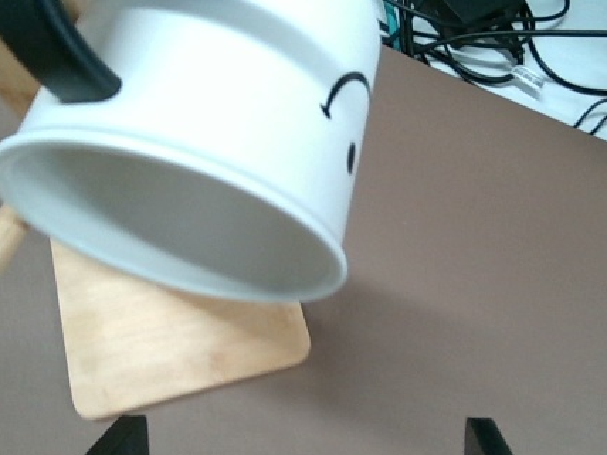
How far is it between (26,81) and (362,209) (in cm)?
29.5

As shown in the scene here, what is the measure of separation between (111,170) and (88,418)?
26.6 centimetres

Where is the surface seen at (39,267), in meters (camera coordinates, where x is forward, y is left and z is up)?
(0.406, 0.189, -0.029)

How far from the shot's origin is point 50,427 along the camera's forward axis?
367mm

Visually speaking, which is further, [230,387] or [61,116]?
[230,387]

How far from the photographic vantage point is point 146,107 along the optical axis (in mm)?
118

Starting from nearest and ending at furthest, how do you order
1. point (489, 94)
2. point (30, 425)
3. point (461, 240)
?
point (30, 425) < point (461, 240) < point (489, 94)

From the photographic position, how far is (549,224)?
0.433 meters

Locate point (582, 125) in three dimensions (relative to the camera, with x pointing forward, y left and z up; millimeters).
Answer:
(480, -252, 92)

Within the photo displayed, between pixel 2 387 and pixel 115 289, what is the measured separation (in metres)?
0.095

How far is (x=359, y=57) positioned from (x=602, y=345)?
35.3cm

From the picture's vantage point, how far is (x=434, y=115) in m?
0.463

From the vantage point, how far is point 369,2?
0.533 feet

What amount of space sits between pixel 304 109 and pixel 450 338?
308mm

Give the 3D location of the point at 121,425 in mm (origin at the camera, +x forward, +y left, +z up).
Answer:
(143, 47, -51)

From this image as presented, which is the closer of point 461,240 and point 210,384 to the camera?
point 210,384

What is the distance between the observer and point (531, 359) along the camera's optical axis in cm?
39.5

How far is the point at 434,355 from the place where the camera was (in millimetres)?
394

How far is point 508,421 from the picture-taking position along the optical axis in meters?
0.379

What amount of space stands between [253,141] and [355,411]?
0.299m

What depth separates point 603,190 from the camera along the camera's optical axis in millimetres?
445

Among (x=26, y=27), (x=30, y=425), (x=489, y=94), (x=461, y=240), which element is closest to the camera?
(x=26, y=27)
